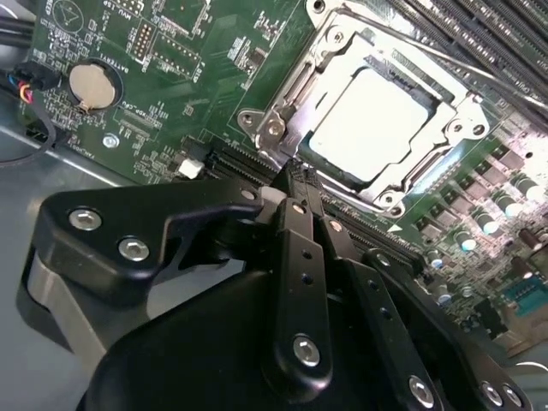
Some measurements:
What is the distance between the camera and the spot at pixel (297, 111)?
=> 15.1 centimetres
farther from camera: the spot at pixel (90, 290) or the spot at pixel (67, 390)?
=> The spot at pixel (67, 390)
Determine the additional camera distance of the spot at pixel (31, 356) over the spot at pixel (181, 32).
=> 11.9 centimetres
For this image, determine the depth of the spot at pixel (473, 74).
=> 14.5 centimetres
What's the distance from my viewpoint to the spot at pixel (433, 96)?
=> 14.7 centimetres
